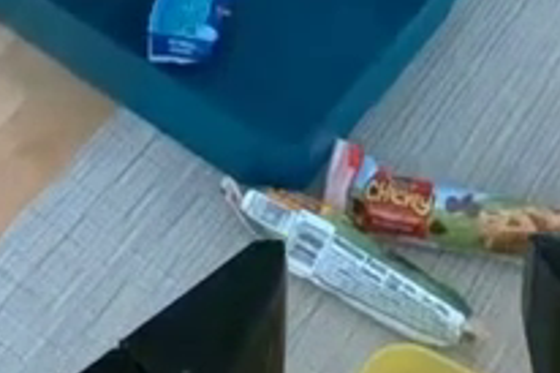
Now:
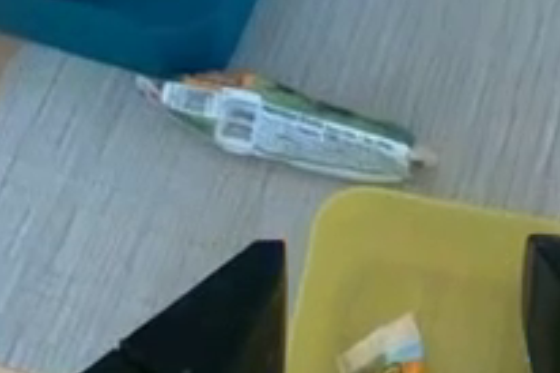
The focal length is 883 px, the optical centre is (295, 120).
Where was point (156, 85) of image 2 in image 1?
[240, 189]
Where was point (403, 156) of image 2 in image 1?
[457, 325]
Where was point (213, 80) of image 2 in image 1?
[294, 199]
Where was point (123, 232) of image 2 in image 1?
hidden
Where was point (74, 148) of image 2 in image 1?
[142, 223]
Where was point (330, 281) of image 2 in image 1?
out of view
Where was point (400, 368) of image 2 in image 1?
out of view
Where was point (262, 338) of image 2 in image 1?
on the gripper
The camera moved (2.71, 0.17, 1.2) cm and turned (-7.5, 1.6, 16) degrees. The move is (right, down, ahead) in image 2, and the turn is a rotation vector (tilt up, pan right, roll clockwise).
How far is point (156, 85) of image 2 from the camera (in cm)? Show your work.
In image 1: (240, 189)
Lens distortion: small
With the camera's turn undone = (240, 189) rotated by (7.5, -1.6, -16) degrees = (221, 91)
Disparity in x = 221 - 156 = 65 px
Pixels from centre = 221 - 295 = -74 px
Depth = (focal length · move right - pixels from centre · move ahead) / disparity = (883 · 2.71 - (-74) · 1.2) / 65 = (2392.93 - (-88.8)) / 65 = 2481.73 / 65 = 38.2 cm
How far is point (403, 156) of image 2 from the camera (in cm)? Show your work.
In image 1: (457, 325)
Lens distortion: small
With the camera's turn undone = (457, 325) rotated by (7.5, -1.6, -16) degrees = (462, 159)
Disparity in x = 462 - 403 = 59 px
Pixels from centre = 462 - 295 = 167 px
Depth = (focal length · move right - pixels from centre · move ahead) / disparity = (883 · 2.71 - 167 · 1.2) / 59 = (2392.93 - 200.4) / 59 = 2192.53 / 59 = 37.2 cm
